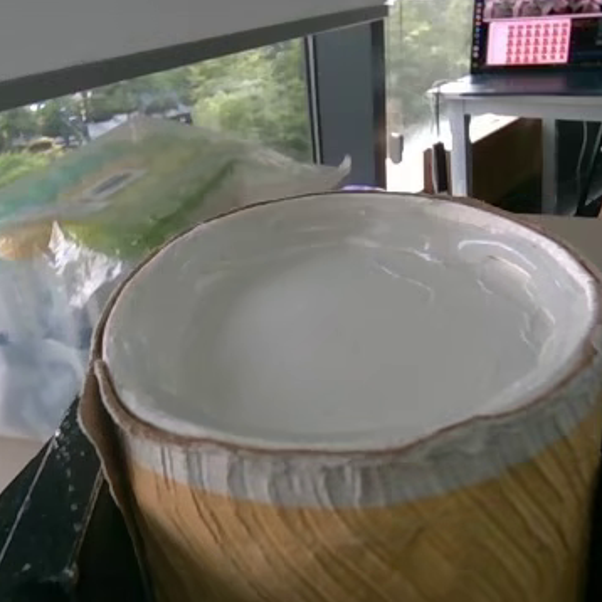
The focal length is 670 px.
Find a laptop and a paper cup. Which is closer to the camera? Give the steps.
Laptop: at (543, 29), depth ≈ 130.7 cm
Paper cup: at (353, 382), depth ≈ 6.8 cm
Compare the depths: 6.8 < 130.7
Answer: paper cup
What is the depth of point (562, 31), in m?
1.30
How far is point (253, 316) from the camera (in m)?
0.08
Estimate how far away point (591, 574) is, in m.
0.07
